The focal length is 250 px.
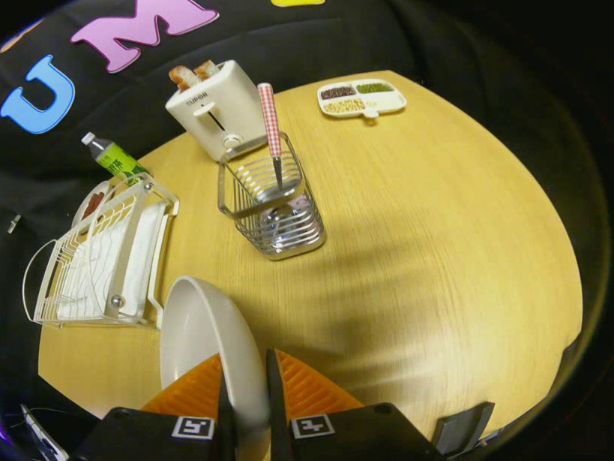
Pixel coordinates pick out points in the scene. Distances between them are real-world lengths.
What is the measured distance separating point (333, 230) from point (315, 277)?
2.49 inches

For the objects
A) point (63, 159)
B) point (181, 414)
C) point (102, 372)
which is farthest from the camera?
point (63, 159)

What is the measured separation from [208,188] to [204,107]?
16.0 cm

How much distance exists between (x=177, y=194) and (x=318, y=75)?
570mm

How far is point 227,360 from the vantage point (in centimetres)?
8.8

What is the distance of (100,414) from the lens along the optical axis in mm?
173

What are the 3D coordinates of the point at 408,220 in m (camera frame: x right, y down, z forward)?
(0.110, -0.014, 0.247)

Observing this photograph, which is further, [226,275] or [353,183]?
[353,183]

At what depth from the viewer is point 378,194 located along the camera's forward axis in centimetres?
27.8

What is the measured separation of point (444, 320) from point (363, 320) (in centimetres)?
7.8

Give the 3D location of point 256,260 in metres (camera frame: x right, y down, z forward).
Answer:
(-0.058, 0.040, 0.274)

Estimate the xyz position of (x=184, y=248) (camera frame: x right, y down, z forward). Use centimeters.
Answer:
(-17.5, 2.7, 32.3)

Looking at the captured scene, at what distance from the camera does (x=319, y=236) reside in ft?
0.800

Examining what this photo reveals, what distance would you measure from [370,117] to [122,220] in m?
0.532

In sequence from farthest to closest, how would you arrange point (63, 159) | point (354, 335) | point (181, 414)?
point (63, 159)
point (354, 335)
point (181, 414)

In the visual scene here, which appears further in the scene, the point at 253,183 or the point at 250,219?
the point at 253,183

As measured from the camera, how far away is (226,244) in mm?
302

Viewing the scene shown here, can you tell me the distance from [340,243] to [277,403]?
196 mm

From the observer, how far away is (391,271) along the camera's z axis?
223 mm

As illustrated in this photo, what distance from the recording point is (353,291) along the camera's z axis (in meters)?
0.222

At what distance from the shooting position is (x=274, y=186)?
0.289m

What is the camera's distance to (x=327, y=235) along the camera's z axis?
266 mm

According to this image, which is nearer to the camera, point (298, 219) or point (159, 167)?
point (298, 219)
